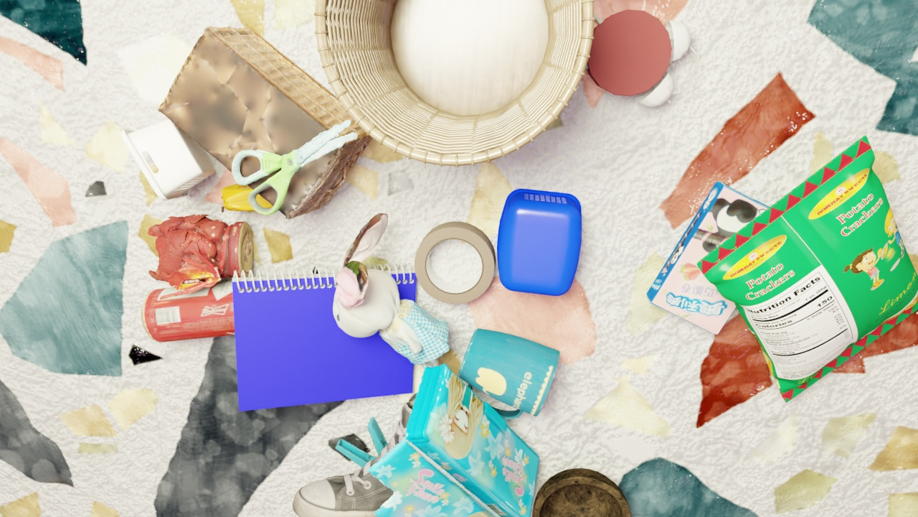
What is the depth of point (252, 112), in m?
0.651
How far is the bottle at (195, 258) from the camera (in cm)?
76.8
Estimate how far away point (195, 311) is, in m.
0.772
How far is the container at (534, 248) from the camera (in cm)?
74.4
